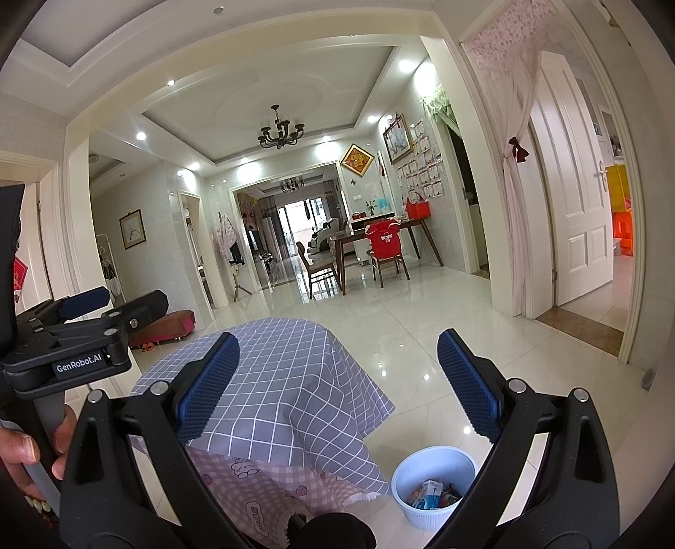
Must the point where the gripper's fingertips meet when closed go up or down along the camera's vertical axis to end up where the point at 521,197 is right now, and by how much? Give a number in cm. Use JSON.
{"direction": "up", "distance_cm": 44.4}

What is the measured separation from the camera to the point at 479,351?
141.3cm

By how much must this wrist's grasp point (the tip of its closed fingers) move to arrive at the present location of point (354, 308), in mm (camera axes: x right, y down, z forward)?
(177, 489, 2706)

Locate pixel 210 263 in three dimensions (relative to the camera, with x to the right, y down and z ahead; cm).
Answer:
(-218.0, 4.3, 406.4)

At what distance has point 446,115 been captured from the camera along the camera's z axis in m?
2.248

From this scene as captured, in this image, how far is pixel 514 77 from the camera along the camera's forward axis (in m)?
1.015

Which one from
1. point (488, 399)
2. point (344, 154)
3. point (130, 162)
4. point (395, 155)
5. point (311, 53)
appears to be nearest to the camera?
point (488, 399)

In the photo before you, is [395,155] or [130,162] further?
[395,155]

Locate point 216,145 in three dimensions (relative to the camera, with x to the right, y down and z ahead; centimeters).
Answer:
(-198.6, -187.9, 360.8)

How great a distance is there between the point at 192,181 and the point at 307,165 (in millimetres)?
2205

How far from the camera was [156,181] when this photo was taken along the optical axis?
2.922m

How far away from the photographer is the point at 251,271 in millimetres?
4677

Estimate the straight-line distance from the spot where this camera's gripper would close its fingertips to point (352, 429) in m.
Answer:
0.409

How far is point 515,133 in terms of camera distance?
114.9 centimetres

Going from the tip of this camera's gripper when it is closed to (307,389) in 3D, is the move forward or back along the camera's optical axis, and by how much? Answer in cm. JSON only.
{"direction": "forward", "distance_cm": 27.4}

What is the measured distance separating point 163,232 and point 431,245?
3.767m

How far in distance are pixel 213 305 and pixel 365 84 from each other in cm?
428.9

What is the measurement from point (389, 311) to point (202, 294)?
266.8 cm

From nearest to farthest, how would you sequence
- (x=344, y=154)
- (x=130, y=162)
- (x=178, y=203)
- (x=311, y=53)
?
(x=311, y=53) → (x=130, y=162) → (x=178, y=203) → (x=344, y=154)

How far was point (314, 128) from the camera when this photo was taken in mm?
4213

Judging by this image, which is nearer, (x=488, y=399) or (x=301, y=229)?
(x=488, y=399)

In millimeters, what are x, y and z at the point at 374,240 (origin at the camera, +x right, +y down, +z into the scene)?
(454, -261, 3180)

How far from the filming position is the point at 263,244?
5.128m

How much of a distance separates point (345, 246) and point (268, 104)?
2881 mm

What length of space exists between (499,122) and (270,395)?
1824 mm

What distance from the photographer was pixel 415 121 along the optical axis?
9.765 ft

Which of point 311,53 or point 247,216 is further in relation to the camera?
point 247,216
